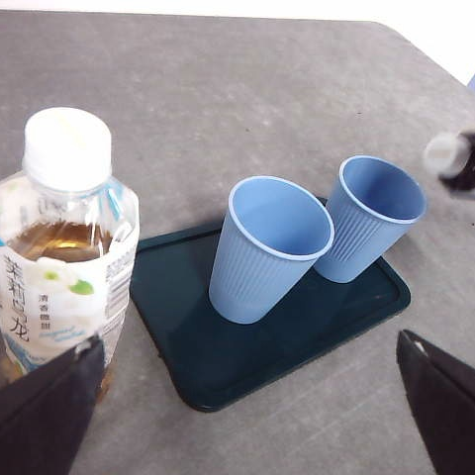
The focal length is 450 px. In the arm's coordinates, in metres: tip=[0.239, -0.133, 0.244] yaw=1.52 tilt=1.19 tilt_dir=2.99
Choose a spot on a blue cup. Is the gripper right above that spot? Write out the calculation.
Blue cup: pixel (278, 230)
Going straight down, the gripper lands: below the image
Error right in the image ≈ 0.058 m
Error up in the image ≈ 0.213 m
Image right, in the arm's axes = (cos(yaw), sin(yaw)) = (cos(1.52), sin(1.52)) = (0.051, 0.999)
Image up, in the arm's axes = (-sin(yaw), cos(yaw)) = (-0.999, 0.051)
Move = error right × image right + error up × image up = 0.058 × (0.051, 0.999) + 0.213 × (-0.999, 0.051) = (-0.210, 0.069) m
New position = tip + move = (0.239, -0.133) + (-0.210, 0.069) = (0.029, -0.064) m
Distance to move = √((-0.210)² + 0.069²) = 0.221 m
Lined up (within 0.02 m)? 0.221 ≥ 0.02, so no
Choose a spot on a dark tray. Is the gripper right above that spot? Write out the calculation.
Dark tray: pixel (219, 360)
Going straight down, the gripper lands: below the image
Error right in the image ≈ 0.027 m
Error up in the image ≈ 0.126 m
Image right, in the arm's axes = (cos(yaw), sin(yaw)) = (cos(1.52), sin(1.52)) = (0.051, 0.999)
Image up, in the arm's axes = (-sin(yaw), cos(yaw)) = (-0.999, 0.051)
Move = error right × image right + error up × image up = 0.027 × (0.051, 0.999) + 0.126 × (-0.999, 0.051) = (-0.124, 0.033) m
New position = tip + move = (0.239, -0.133) + (-0.124, 0.033) = (0.115, -0.100) m
Distance to move = √((-0.124)² + 0.033²) = 0.128 m
Lined up (within 0.02 m)? 0.128 ≥ 0.02, so no
